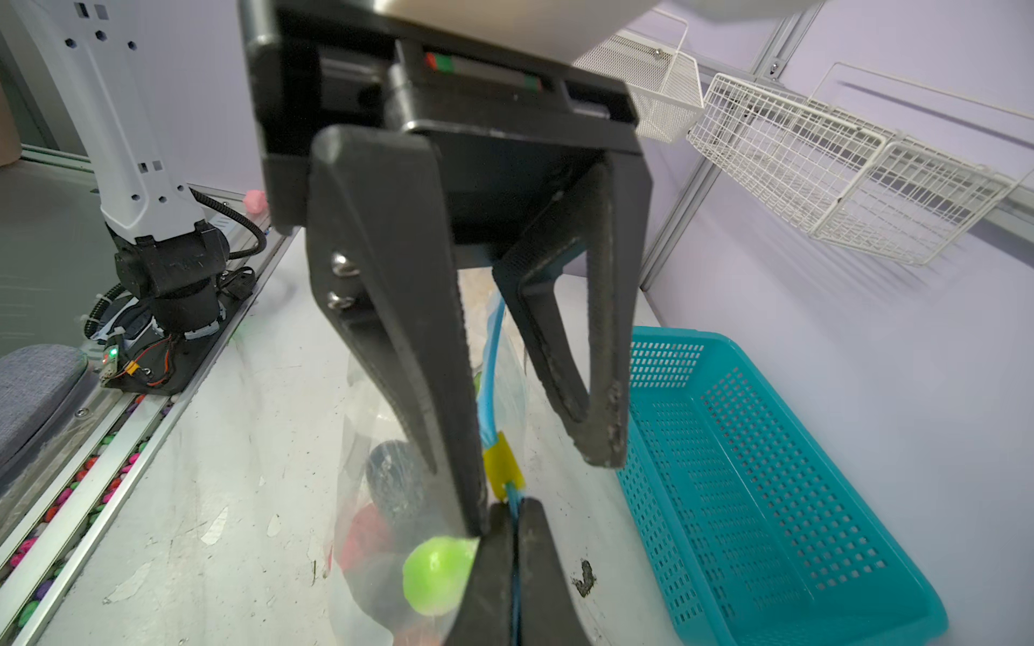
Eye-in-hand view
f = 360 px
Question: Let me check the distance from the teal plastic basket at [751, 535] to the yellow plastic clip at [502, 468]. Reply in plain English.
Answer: I get 52.3 cm.

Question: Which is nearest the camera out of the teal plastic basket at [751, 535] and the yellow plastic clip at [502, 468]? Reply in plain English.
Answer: Pretty sure it's the yellow plastic clip.

